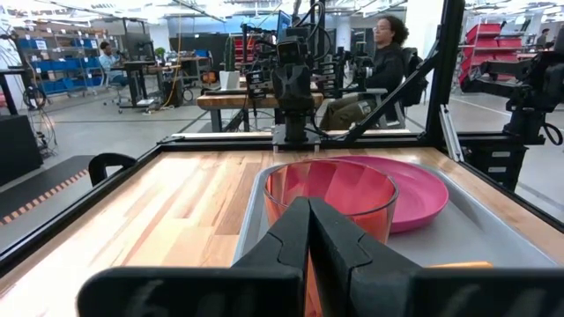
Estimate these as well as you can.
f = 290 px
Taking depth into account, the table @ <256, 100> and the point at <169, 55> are 4.18 m apart.
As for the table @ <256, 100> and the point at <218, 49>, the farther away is the point at <218, 49>.
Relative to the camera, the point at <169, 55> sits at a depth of 5.07 m.
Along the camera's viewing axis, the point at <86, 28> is 4.63 m out.
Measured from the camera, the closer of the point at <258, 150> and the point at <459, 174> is the point at <459, 174>.
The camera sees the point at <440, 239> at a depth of 0.38 m.
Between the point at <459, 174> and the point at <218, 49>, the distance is 5.12 m.
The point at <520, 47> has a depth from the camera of 4.92 m.
